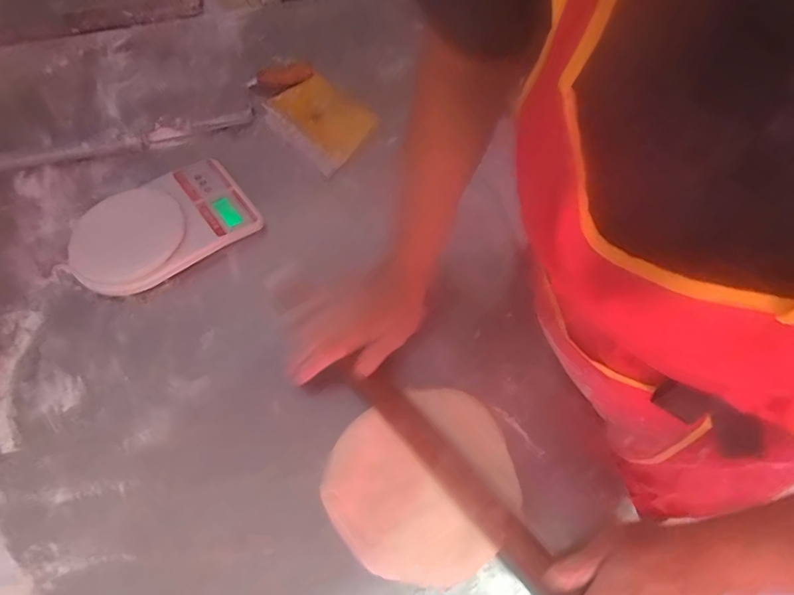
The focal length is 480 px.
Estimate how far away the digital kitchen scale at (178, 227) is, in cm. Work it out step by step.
Edge pixels: (72, 273), (238, 185)
Real size ≈ 23.6 cm
Size in pixels = √((238 − 72)² + (273 − 185)²) = 188 px
Distance = focal length × real size / size in pixels = 480 × 23.6 / 188 = 60.3 cm
